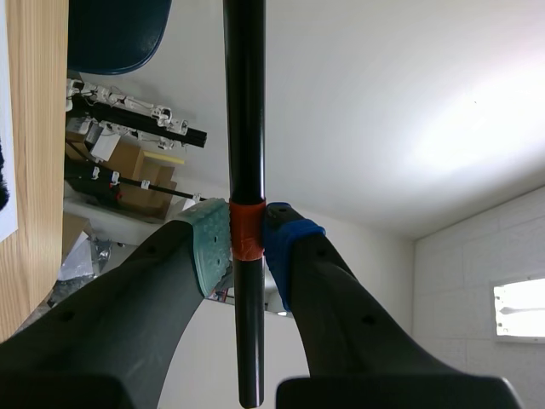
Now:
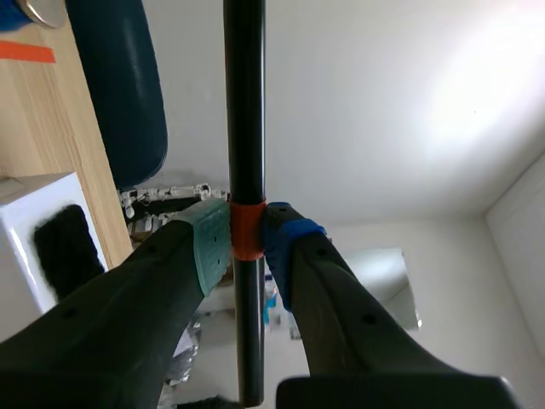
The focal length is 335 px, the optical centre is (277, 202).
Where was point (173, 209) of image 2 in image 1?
[120, 121]
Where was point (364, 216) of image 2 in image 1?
[313, 203]
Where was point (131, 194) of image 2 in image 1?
[75, 85]
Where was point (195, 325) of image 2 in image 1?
[101, 254]
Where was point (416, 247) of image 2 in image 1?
[348, 249]
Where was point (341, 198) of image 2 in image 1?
[299, 178]
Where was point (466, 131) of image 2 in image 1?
[444, 162]
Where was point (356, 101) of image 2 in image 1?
[363, 88]
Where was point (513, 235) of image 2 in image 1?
[433, 269]
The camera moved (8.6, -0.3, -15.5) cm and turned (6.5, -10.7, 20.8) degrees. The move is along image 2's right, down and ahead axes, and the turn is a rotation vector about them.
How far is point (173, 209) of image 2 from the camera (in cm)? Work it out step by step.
Match in image 1: (120, 121)
Lens distortion: small
With the camera's turn undone = (120, 121) rotated by (-6.5, 10.7, -20.8) degrees = (181, 209)
Shift in x = 181 - 173 = 8 px, too small to triangulate
Depth ≈ 196.3 cm
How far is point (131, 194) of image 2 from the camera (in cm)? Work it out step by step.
Match in image 1: (75, 85)
Lens distortion: small
With the camera's turn undone = (75, 85) rotated by (-6.5, 10.7, -20.8) degrees = (136, 193)
Shift in x = 136 - 131 = 5 px, too small to triangulate
Depth ≈ 189.4 cm
